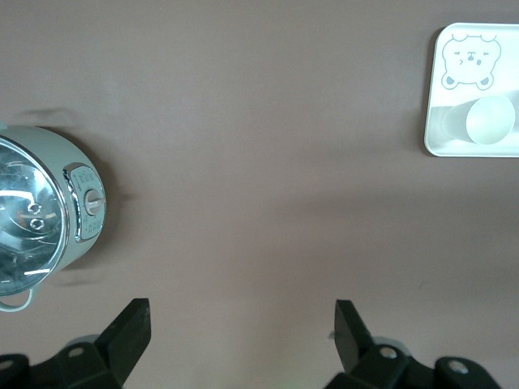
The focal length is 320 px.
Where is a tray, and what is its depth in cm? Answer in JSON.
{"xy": [473, 111], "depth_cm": 48.1}
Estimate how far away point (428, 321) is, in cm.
64.4
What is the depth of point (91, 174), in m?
0.496
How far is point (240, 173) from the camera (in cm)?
56.8
